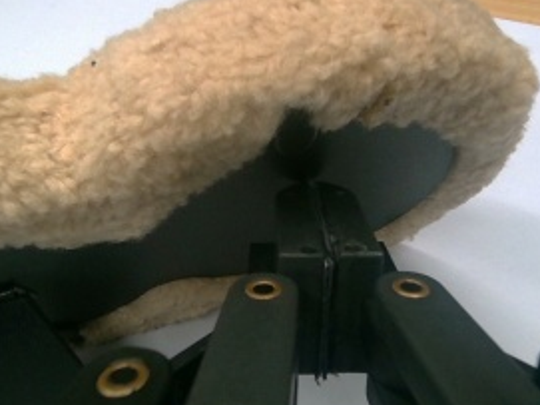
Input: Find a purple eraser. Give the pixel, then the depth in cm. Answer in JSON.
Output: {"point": null, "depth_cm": null}
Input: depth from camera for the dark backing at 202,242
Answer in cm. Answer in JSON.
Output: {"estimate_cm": 12.4}
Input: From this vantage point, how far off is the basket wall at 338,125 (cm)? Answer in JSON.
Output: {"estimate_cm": null}
